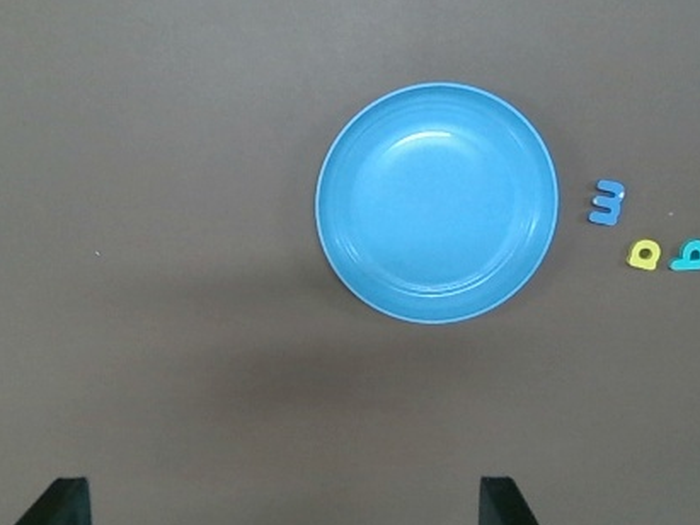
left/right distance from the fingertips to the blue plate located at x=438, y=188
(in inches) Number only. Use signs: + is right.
+4.0
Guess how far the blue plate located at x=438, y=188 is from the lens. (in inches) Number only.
21.7
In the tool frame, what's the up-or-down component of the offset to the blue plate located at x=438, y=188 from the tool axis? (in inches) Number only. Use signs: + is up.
+2.9
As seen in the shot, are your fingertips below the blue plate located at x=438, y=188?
yes
